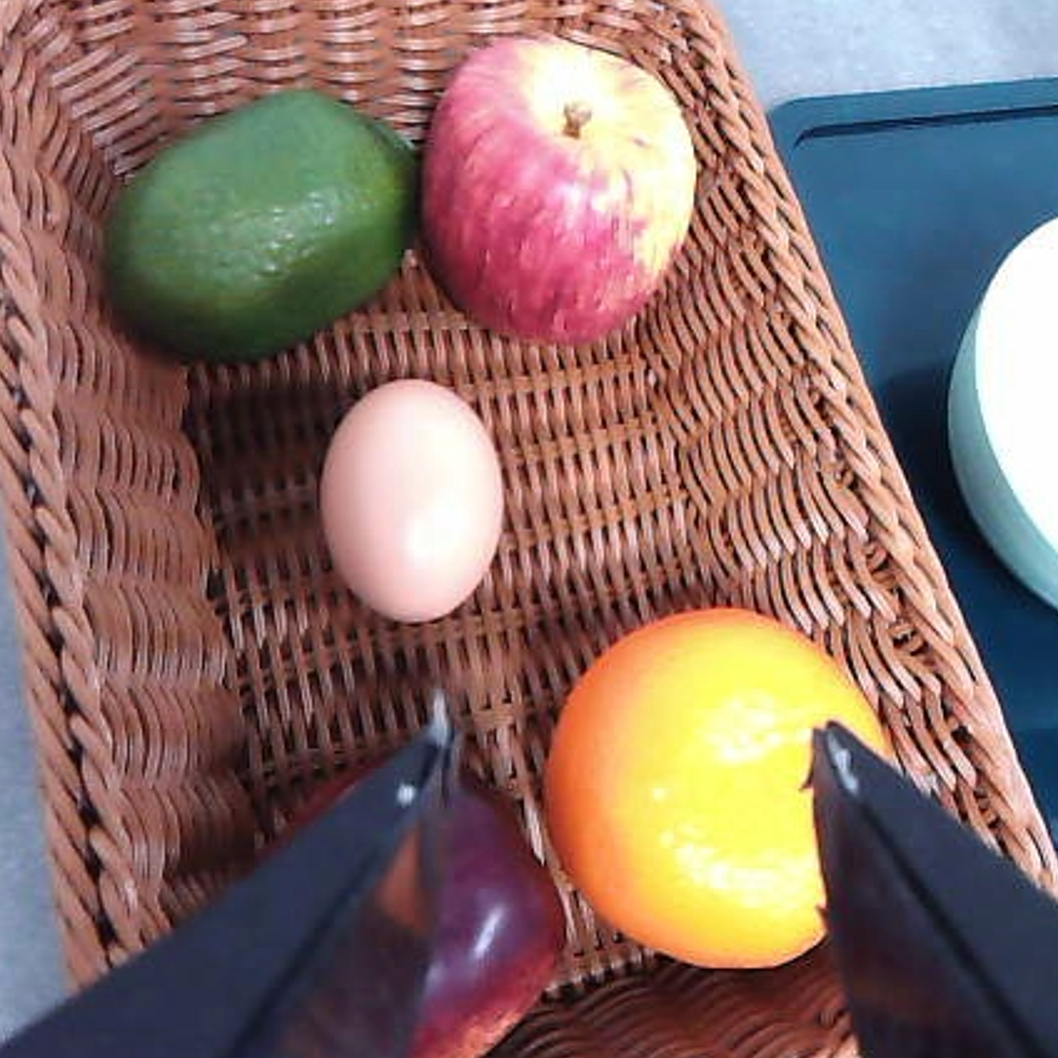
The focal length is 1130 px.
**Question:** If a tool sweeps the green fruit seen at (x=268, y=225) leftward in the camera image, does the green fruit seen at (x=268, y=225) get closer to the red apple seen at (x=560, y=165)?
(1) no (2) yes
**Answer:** 1

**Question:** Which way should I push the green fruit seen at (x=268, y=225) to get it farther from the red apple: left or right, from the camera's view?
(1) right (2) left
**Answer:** 2

